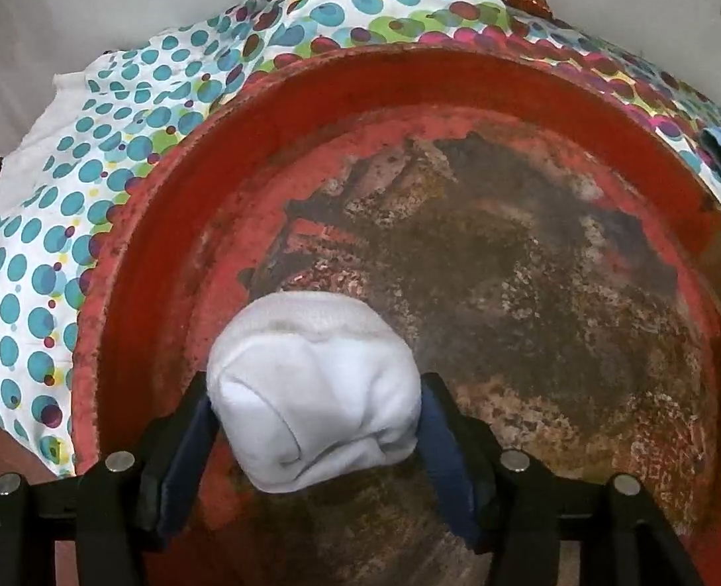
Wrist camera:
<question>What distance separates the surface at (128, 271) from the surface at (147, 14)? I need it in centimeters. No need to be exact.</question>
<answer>52 cm</answer>
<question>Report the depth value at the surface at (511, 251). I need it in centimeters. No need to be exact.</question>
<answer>18 cm</answer>
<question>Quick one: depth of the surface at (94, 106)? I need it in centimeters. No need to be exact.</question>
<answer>39 cm</answer>
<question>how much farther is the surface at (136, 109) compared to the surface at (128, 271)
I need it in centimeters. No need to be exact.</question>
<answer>28 cm</answer>
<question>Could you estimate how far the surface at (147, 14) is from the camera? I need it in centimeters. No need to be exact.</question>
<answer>40 cm</answer>
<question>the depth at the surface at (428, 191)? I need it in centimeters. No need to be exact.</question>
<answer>19 cm</answer>
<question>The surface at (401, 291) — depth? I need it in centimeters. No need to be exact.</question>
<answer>16 cm</answer>
